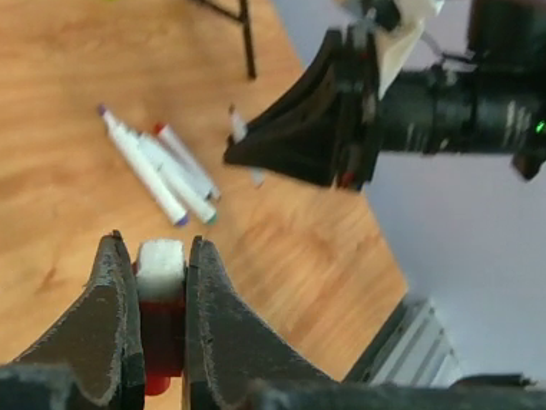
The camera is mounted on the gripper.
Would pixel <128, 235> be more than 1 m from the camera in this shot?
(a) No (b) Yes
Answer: a
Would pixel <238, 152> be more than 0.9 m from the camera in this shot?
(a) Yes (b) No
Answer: b
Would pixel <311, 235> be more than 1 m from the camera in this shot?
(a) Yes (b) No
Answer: b
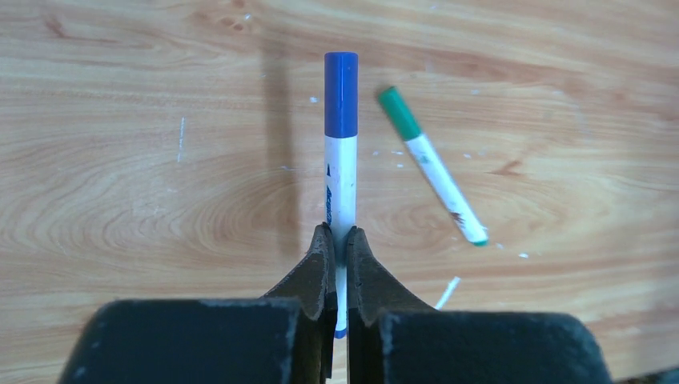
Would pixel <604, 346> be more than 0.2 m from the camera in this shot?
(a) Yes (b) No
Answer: a
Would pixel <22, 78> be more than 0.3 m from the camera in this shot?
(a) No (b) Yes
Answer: a
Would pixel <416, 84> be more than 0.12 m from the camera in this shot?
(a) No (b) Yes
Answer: b
